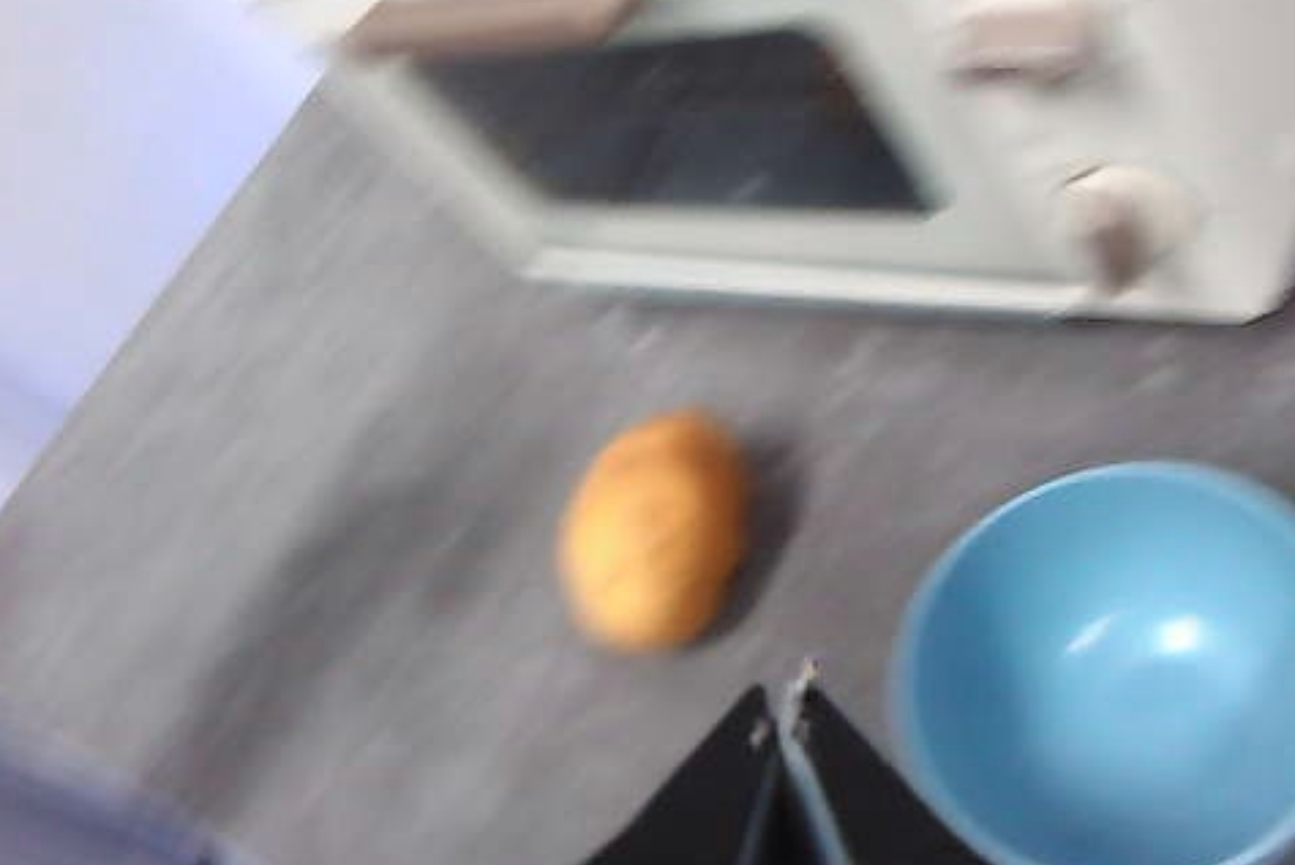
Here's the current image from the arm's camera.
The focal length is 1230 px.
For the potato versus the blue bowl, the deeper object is the potato.
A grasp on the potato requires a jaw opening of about 0.066 metres.
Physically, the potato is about 0.092 metres in length.
